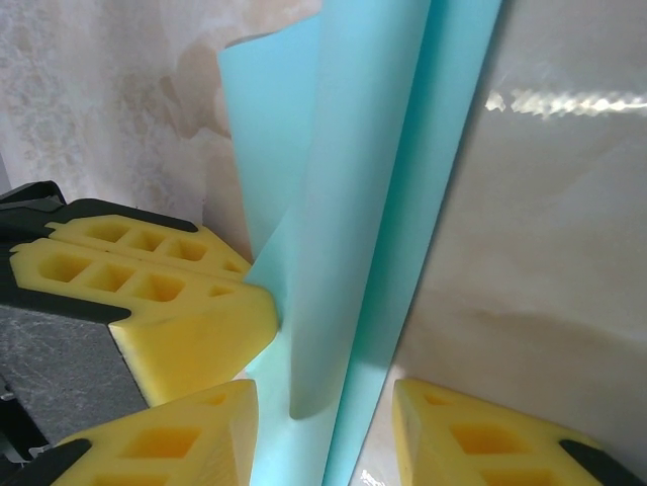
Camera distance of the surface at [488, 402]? about 0.075 m
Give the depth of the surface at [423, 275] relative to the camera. about 0.078 m
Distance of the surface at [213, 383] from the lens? about 0.094 m
